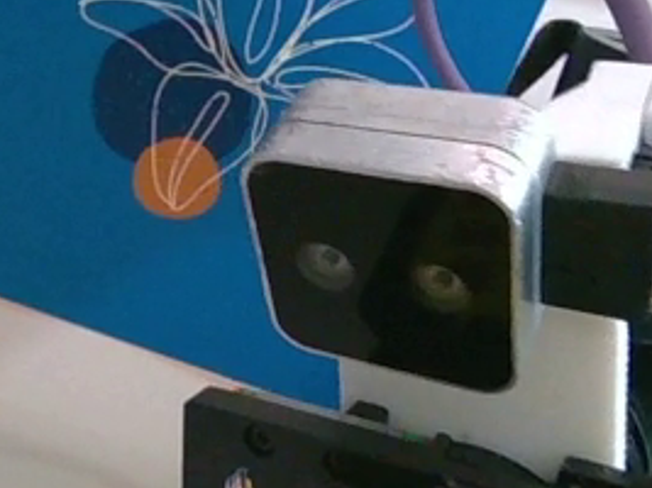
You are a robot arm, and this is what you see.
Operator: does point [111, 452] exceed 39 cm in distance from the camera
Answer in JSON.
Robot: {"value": true}
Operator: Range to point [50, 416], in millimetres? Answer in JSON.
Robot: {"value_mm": 727}
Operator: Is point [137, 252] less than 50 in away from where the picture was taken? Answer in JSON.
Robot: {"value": true}
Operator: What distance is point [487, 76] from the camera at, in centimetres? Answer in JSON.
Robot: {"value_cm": 66.9}
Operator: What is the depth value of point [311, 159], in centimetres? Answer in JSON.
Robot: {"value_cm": 14.5}
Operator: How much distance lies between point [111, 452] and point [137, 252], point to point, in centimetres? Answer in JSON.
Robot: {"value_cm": 16.8}
